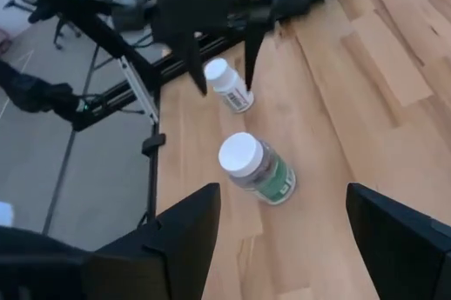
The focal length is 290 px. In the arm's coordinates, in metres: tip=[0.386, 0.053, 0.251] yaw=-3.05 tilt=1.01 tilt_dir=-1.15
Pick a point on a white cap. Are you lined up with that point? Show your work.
White cap: pixel (241, 150)
Going straight down, the gripper lands at: (379, 278)
Gap right in the picture ≈ -0.106 m
Gap up in the picture ≈ 0.125 m
Picture right, in the arm's axes = (cos(yaw), sin(yaw)) = (cos(-3.05), sin(-3.05)) = (-0.996, -0.091)
Picture up, in the arm's axes = (-sin(yaw), cos(yaw)) = (0.091, -0.996)
Move = gap right · picture right + gap up · picture up = -0.106 · (-0.996, -0.091) + 0.125 · (0.091, -0.996) = (0.117, -0.115) m
New position = tip + move = (0.386, 0.053) + (0.117, -0.115) = (0.503, -0.062) m
Distance to move = √(0.117² + (-0.115)²) = 0.164 m
Lined up (within 0.02 m)? 0.164 ≥ 0.02, so no
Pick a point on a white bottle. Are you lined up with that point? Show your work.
White bottle: pixel (224, 78)
Going straight down, the gripper lands at: (379, 278)
Gap right in the picture ≈ -0.160 m
Gap up in the picture ≈ 0.286 m
Picture right, in the arm's axes = (cos(yaw), sin(yaw)) = (cos(-3.05), sin(-3.05)) = (-0.996, -0.091)
Picture up, in the arm's axes = (-sin(yaw), cos(yaw)) = (0.091, -0.996)
Move = gap right · picture right + gap up · picture up = -0.160 · (-0.996, -0.091) + 0.286 · (0.091, -0.996) = (0.185, -0.270) m
New position = tip + move = (0.386, 0.053) + (0.185, -0.270) = (0.571, -0.217) m
Distance to move = √(0.185² + (-0.270)²) = 0.327 m
Lined up (within 0.02 m)? 0.327 ≥ 0.02, so no
